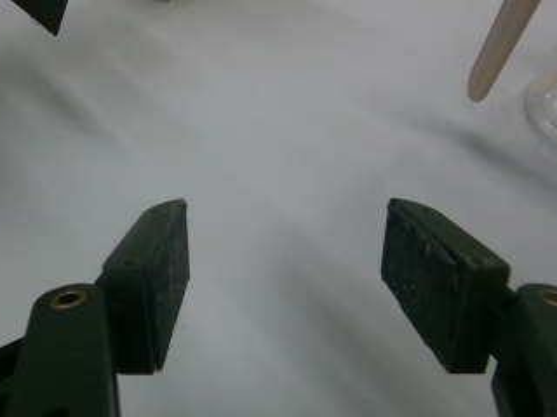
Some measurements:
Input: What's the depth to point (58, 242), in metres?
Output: 0.180m
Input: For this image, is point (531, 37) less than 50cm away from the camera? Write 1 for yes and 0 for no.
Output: 1
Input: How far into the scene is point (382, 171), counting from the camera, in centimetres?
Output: 18.0cm
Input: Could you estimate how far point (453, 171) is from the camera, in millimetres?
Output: 176mm
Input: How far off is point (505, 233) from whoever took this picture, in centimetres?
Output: 15.6cm
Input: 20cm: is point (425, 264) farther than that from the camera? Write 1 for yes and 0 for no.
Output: 0
